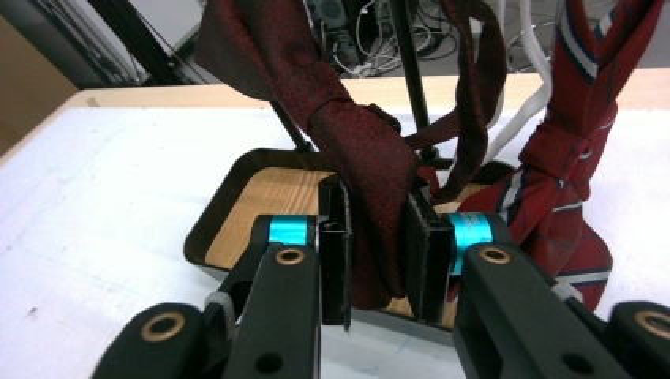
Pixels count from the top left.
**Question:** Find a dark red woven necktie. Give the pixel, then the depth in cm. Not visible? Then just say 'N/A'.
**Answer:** (364, 166), 9.4cm

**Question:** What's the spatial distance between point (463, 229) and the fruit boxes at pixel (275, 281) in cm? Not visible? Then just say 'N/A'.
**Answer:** N/A

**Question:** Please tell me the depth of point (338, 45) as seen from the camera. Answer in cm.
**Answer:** 144.0cm

